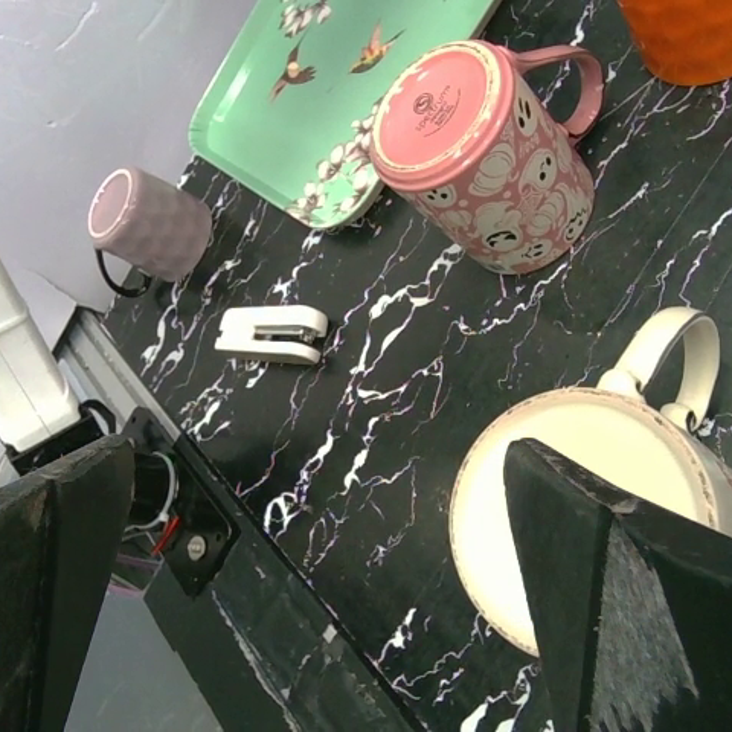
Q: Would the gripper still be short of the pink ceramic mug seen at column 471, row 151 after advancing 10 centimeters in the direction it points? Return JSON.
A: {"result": true}
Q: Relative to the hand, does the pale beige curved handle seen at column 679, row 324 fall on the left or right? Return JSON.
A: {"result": "right"}
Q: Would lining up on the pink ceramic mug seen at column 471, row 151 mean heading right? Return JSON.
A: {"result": true}
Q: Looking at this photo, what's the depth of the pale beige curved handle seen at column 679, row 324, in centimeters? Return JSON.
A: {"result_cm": 26.5}
